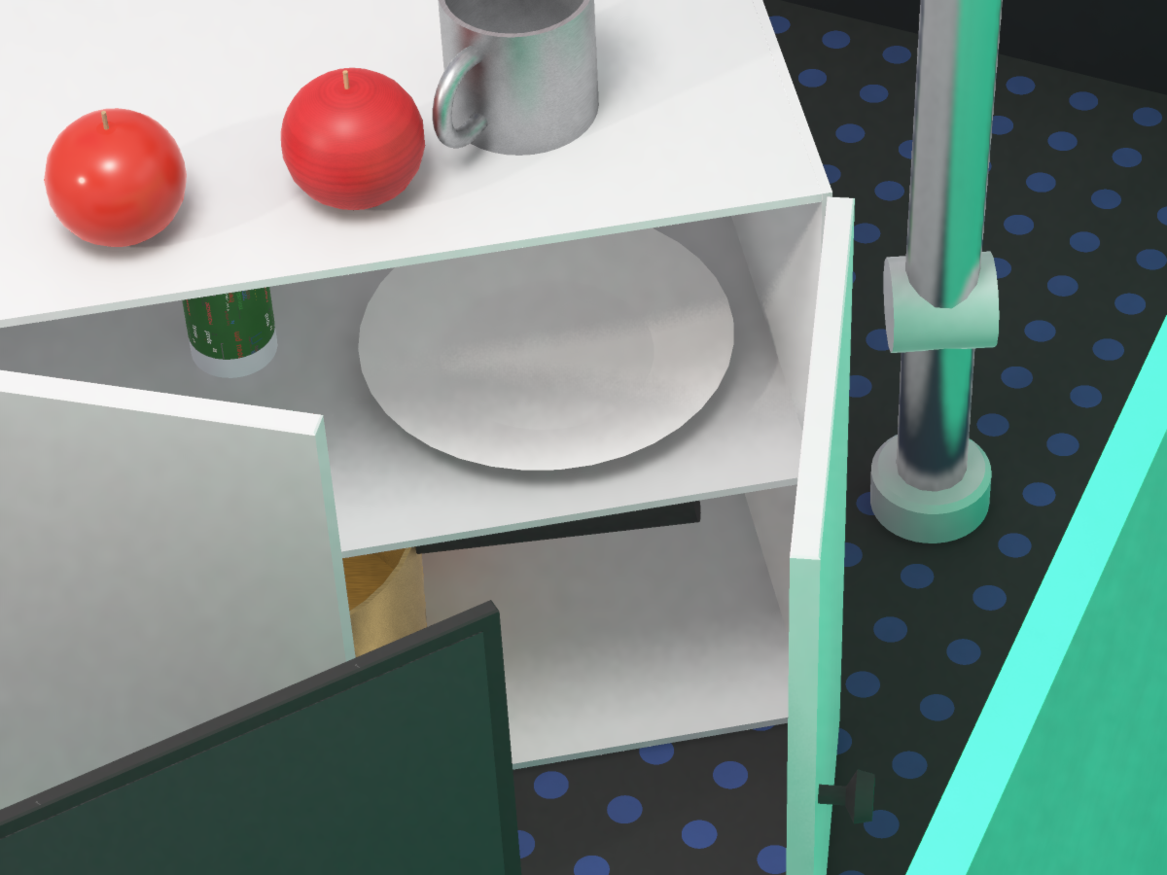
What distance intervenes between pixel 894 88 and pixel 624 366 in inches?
22.96

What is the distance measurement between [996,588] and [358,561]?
40.0 cm

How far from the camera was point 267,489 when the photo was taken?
5.292ft

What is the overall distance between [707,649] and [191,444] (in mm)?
511

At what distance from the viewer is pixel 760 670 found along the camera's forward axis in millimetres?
2006

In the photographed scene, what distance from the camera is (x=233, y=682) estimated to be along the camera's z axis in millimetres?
1731

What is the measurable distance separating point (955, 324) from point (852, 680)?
0.750 feet

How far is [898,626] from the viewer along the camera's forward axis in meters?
2.036

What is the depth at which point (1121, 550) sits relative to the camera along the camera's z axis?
4.354 ft

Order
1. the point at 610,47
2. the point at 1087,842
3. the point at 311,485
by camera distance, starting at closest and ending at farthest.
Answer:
the point at 1087,842 < the point at 311,485 < the point at 610,47

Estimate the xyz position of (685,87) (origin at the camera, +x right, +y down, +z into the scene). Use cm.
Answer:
(5.4, -18.6, 174.6)

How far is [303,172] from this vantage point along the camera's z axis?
1.654m

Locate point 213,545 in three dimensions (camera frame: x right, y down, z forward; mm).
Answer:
(-186, 54, 1654)

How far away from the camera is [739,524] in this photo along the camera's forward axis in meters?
2.091

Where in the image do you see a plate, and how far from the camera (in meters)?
[548,349], 1.904 meters

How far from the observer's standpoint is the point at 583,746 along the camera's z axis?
1.970 m

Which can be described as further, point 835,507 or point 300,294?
point 300,294

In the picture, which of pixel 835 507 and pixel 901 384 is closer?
pixel 835 507
